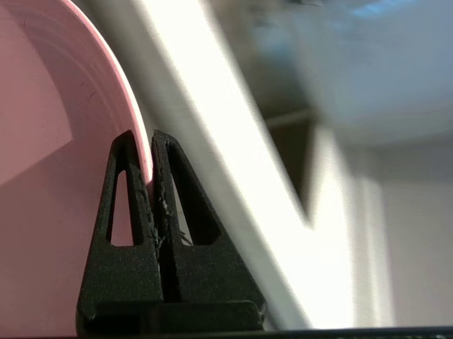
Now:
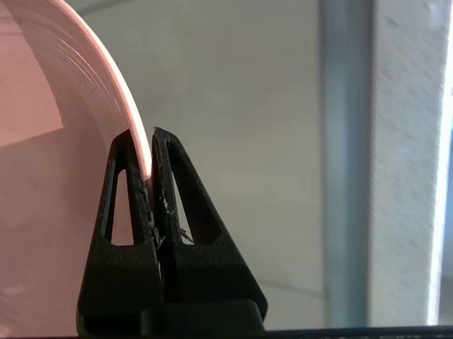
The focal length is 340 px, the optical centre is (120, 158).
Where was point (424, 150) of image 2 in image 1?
[167, 94]
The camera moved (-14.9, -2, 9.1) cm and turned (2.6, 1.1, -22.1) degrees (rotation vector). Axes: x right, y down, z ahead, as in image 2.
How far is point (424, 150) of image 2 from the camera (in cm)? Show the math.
In image 1: (167, 94)
Lens distortion: too large to triangulate
Depth by eye ≈ 22.2 cm
